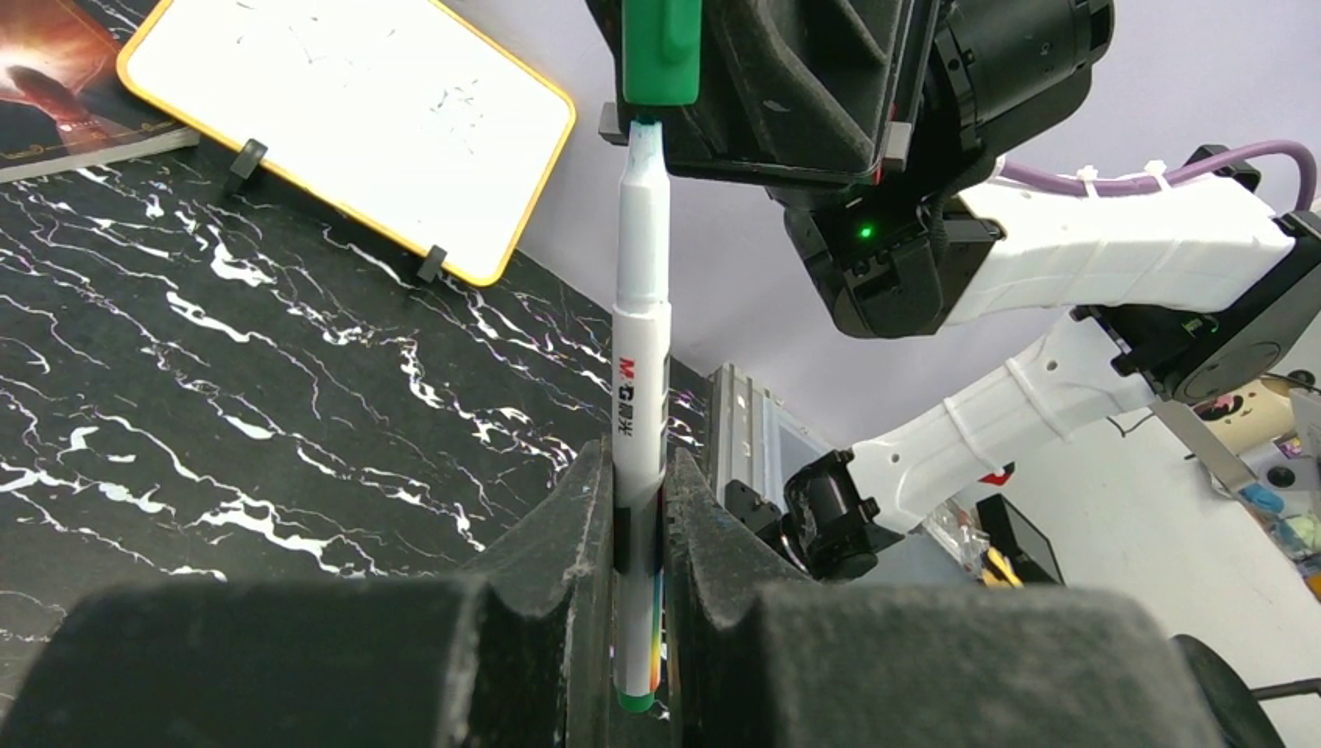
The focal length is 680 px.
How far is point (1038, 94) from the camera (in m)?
0.235
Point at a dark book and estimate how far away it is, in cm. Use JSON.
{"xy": [75, 123], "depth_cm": 43.0}
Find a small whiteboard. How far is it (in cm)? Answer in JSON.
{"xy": [405, 120], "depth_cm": 55.1}
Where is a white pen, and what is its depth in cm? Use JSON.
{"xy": [639, 320], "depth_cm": 10.9}
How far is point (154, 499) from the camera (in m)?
0.336
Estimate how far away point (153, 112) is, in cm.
47.1
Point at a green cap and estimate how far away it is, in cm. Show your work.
Position in the image: (648, 89)
Endpoints: (623, 52), (698, 52)
Apparent size = 698 - 623 = 75 px
True size ~ 1.0 cm
Distance from the camera = focal length * true size / apparent size = 680 * 1.0 / 75 = 9.1 cm
